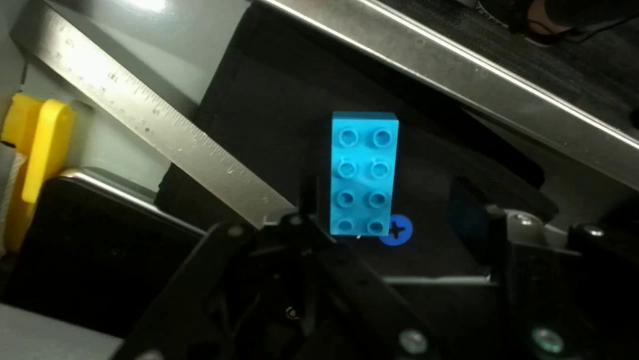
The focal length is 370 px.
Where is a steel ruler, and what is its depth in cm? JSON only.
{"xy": [150, 120], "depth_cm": 20.3}
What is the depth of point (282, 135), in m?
0.212
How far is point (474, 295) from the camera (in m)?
0.091
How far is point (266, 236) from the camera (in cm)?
12.0
